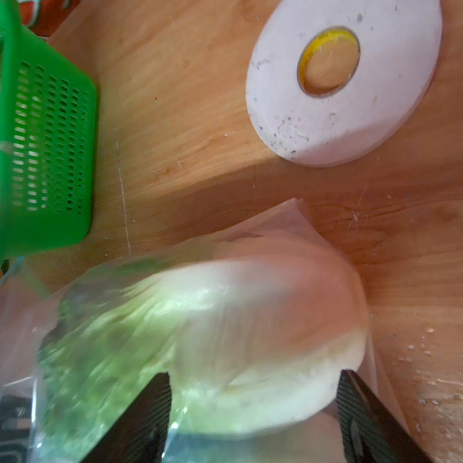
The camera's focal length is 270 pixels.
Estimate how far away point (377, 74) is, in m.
0.16
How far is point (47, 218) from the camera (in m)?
0.28
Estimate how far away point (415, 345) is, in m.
0.15
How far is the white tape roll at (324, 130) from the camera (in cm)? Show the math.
Actual span ~ 12.0 cm
Edges: (246, 83), (428, 83)
Apparent span = 428 - 246 = 182 px
Depth = focal length * actual span / apparent span = 270 * 12.0 / 182 = 17.8 cm
